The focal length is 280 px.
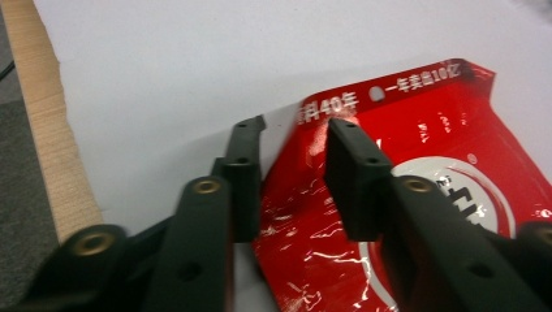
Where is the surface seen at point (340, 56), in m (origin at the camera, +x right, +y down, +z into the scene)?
(0.034, -0.052, 0.147)

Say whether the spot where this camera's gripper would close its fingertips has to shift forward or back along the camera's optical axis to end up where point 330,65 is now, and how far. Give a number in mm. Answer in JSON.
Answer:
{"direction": "forward", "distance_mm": 30}

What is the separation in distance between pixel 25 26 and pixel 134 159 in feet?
0.276

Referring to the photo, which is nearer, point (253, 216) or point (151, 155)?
point (253, 216)

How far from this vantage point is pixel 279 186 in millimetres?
105

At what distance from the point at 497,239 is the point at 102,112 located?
0.428ft

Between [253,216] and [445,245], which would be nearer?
[445,245]

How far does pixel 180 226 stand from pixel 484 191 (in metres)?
0.137

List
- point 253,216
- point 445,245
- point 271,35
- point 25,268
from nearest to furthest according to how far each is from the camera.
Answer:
point 445,245 → point 253,216 → point 271,35 → point 25,268

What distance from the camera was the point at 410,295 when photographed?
61mm

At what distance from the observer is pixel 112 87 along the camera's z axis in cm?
11.3

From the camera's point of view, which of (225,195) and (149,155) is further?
(149,155)

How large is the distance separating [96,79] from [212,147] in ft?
0.181

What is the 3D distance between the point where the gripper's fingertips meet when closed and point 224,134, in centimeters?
3.5

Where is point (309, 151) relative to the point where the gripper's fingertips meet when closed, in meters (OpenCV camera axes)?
(0.003, -0.008, -0.003)

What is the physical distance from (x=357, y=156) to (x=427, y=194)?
2.0 cm

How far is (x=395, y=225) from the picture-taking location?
0.069m

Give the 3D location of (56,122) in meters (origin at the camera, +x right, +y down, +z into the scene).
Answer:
(-0.086, -0.013, 0.111)

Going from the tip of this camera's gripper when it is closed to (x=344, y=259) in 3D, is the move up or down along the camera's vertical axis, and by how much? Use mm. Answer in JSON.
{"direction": "down", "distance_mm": 31}

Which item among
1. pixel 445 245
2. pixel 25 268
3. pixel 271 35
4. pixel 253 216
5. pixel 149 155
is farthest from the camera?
pixel 25 268

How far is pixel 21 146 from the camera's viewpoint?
723mm

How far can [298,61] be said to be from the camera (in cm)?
13.9

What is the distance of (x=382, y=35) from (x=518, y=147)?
9.4cm

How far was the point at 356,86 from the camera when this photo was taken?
0.393 feet

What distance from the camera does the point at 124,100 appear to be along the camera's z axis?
0.112 m

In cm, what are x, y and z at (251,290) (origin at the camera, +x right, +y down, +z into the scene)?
(-0.8, 4.6, 9.6)

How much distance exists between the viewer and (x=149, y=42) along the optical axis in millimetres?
125
